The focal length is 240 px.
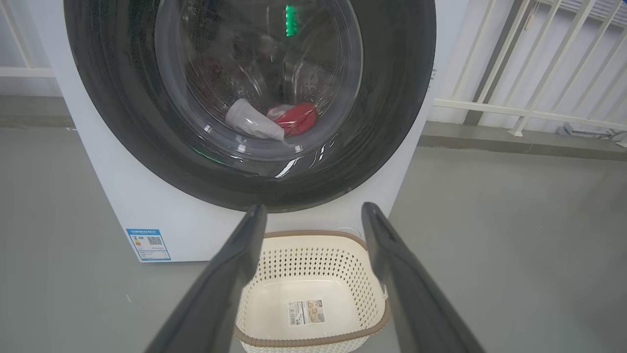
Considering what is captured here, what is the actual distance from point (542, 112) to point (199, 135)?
5.685ft

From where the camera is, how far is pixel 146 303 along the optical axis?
0.50m

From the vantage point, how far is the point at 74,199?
2.299ft

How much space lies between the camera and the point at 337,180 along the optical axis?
1.368ft

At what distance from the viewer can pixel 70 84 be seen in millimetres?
329

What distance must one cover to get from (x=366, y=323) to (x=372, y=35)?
1.653 feet

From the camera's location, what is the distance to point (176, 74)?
0.37 metres

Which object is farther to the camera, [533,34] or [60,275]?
[533,34]

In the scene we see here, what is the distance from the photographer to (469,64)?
4.030 ft

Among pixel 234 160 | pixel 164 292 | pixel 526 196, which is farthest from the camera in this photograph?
pixel 526 196

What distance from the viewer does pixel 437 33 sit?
346 millimetres

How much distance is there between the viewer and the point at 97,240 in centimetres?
60.3

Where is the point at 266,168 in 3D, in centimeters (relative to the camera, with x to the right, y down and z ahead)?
(-8.1, -0.6, 41.9)

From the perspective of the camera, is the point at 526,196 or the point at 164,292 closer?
the point at 164,292

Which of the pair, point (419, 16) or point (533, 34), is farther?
point (533, 34)

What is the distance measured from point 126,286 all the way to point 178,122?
0.42 meters

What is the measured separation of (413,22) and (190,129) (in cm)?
36.4

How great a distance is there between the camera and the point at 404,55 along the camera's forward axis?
0.32 meters

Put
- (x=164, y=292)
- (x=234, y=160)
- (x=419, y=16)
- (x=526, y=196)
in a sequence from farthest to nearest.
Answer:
(x=526, y=196), (x=164, y=292), (x=234, y=160), (x=419, y=16)

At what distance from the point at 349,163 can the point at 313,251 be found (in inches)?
9.98

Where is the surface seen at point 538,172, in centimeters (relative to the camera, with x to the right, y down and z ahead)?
(110.1, 0.1, 112.2)

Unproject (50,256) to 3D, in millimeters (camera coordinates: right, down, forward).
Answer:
(-646, 208, 552)

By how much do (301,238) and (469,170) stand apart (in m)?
0.97
